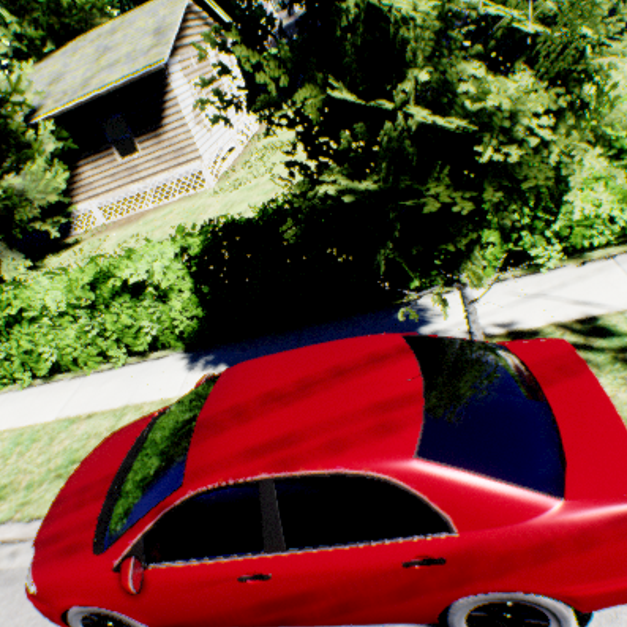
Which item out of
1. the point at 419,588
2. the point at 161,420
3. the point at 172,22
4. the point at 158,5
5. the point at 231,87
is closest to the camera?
the point at 419,588

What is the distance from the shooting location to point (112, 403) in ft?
24.3

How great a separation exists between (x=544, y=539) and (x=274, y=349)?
4.79 m

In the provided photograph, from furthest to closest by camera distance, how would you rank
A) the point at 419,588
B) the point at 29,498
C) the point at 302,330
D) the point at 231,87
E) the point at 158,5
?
the point at 231,87, the point at 158,5, the point at 302,330, the point at 29,498, the point at 419,588

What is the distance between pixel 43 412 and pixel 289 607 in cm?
615

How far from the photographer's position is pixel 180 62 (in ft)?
59.1

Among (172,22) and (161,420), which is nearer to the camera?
(161,420)

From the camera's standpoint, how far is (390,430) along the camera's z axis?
126 inches

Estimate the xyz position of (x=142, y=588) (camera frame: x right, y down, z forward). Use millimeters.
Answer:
(-1249, 1992, 3533)

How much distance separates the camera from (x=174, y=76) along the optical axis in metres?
17.1

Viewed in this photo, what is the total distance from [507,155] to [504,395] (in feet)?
5.62

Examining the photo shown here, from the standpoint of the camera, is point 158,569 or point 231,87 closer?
point 158,569

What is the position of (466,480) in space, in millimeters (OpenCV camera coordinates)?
(844, 948, 2991)

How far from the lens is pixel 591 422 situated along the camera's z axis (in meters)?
3.36

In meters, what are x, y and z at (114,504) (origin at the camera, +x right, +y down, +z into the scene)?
(-1.67, 1.59, 4.02)

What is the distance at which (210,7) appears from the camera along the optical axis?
21.6 m

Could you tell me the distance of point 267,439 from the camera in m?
3.39

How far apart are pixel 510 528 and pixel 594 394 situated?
1151 millimetres

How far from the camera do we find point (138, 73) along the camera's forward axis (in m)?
15.4

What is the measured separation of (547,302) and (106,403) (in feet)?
20.4

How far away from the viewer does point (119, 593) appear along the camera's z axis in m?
3.60

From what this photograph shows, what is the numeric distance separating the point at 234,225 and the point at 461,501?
197 inches

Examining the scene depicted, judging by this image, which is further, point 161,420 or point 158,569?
point 161,420
